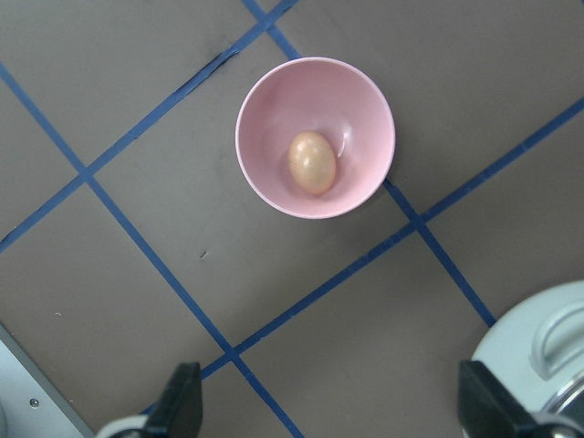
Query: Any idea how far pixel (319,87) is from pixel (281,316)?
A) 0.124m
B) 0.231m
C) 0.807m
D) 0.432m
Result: B
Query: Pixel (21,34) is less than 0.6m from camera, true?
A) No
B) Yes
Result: B
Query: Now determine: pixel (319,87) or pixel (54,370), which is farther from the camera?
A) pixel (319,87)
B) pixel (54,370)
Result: B
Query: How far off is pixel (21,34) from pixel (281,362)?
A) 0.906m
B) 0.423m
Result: B
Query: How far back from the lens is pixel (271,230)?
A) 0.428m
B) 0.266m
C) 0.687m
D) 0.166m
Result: A
